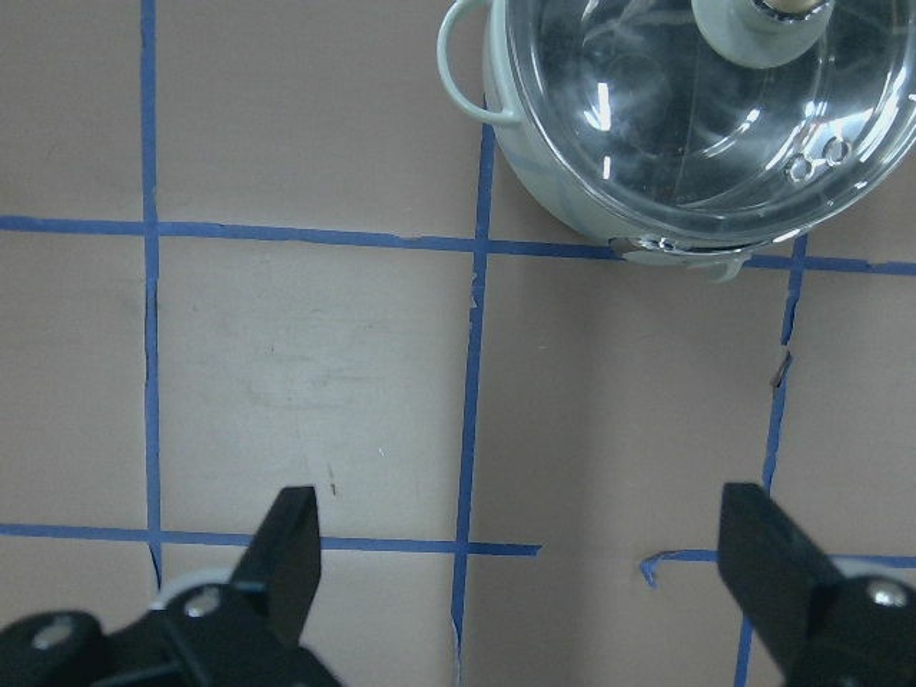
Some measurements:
hand lateral shift for the lid:
right 0.128 m
TCP to the lid along tool axis:
0.309 m
